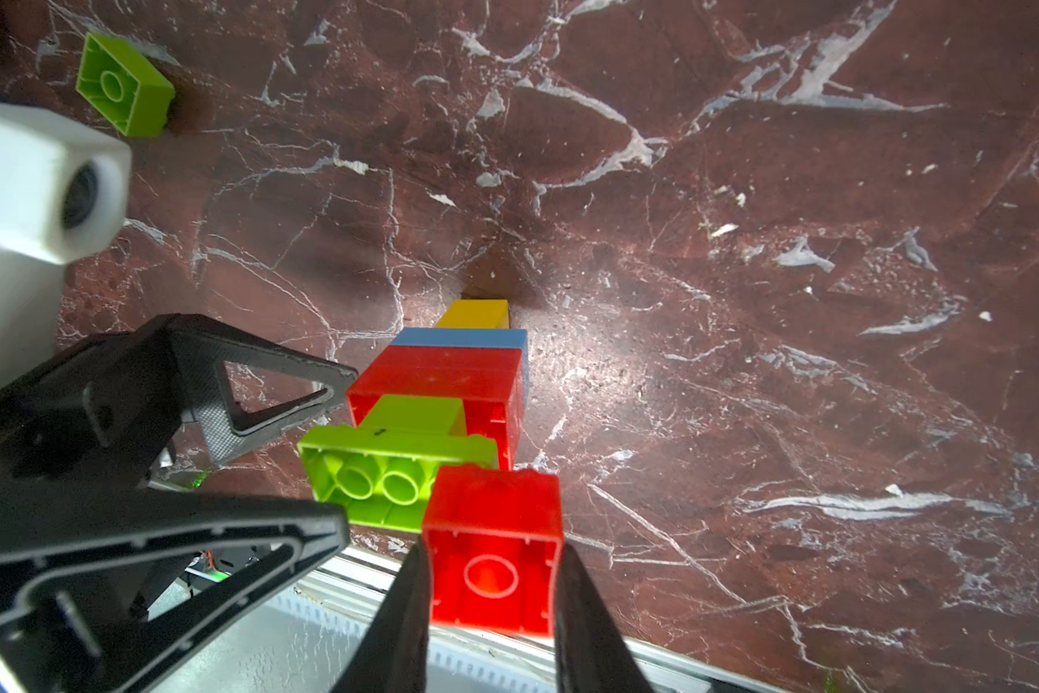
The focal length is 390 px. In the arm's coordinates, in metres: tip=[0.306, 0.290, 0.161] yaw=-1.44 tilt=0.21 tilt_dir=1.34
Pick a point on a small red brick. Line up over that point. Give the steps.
Small red brick: at (493, 528)
Spot straight below the gripper: (492, 561)
Offset right in the picture ≈ 0.001 m
Offset up in the picture ≈ 0.013 m
Picture right, in the arm's axes = (cos(yaw), sin(yaw)) = (cos(-1.44), sin(-1.44)) = (0.130, -0.991)
Picture up, in the arm's axes = (-sin(yaw), cos(yaw)) = (0.991, 0.130)
Move = offset right × picture right + offset up × picture up = 0.001 × (0.130, -0.991) + 0.013 × (0.991, 0.130) = (0.013, 0.001) m
Goal = tip + move = (0.306, 0.290) + (0.013, 0.001) = (0.319, 0.291) m
Distance to move = √(0.013² + 0.001²) = 0.013 m
Lined up to begin with (within 0.02 m)? 0.013 < 0.02, so yes
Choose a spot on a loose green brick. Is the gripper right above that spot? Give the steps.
Loose green brick: at (123, 83)
Spot straight below the gripper: (492, 561)
Offset right in the picture ≈ -0.224 m
Offset up in the picture ≈ 0.120 m
Picture right, in the arm's axes = (cos(yaw), sin(yaw)) = (cos(-1.44), sin(-1.44)) = (0.130, -0.991)
Picture up, in the arm's axes = (-sin(yaw), cos(yaw)) = (0.991, 0.130)
Move = offset right × picture right + offset up × picture up = -0.224 × (0.130, -0.991) + 0.120 × (0.991, 0.130) = (0.090, 0.238) m
Goal = tip + move = (0.306, 0.290) + (0.090, 0.238) = (0.396, 0.528) m
Distance to move = √(0.090² + 0.238²) = 0.254 m
Lined up (within 0.02 m)? 0.254 ≥ 0.02, so no
